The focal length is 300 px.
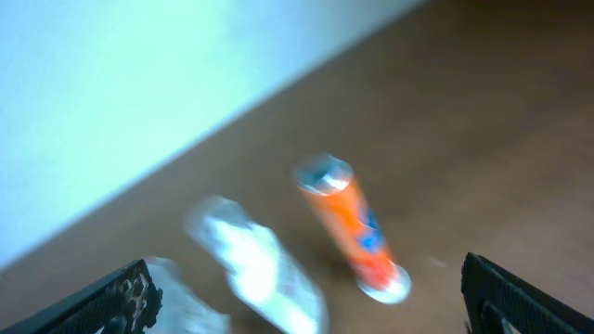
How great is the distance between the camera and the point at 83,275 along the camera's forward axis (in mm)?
468

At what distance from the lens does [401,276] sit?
0.806 ft

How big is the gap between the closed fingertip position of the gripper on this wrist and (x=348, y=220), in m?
0.092

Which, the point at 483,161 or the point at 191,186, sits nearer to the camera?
the point at 483,161

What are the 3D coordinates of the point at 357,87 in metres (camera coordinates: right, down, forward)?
(0.104, -0.128, 0.493)

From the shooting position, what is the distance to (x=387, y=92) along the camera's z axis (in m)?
0.446

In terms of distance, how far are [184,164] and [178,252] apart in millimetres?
224

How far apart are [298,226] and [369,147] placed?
13.4 cm

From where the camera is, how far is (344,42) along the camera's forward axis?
0.637 m

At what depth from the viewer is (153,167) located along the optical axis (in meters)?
0.635

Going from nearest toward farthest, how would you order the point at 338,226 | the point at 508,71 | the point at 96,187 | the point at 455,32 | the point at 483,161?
the point at 338,226 < the point at 483,161 < the point at 508,71 < the point at 455,32 < the point at 96,187

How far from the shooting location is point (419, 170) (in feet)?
1.047

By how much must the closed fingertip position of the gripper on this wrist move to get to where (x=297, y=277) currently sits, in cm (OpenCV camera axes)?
(0.2, 4.7, 12.4)

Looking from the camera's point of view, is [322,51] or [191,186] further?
[322,51]

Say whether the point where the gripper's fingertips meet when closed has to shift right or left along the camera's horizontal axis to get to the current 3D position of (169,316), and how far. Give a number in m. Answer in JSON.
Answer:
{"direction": "left", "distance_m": 0.087}

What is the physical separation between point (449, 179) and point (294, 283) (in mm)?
186

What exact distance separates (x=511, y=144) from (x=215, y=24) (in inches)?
19.46

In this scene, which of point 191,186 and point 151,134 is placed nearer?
point 191,186

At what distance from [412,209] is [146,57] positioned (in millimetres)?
506

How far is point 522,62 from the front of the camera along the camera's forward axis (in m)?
0.362

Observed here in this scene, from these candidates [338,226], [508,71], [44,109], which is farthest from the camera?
[44,109]

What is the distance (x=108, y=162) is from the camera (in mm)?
600

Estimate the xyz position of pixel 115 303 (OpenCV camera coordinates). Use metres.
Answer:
(-0.043, 0.034, 0.072)

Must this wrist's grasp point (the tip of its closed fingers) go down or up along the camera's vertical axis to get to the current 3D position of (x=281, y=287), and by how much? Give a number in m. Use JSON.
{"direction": "down", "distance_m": 0.046}

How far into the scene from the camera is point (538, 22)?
40.3cm

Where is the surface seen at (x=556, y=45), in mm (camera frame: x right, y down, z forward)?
(314, -144, 357)

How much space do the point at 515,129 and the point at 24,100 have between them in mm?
712
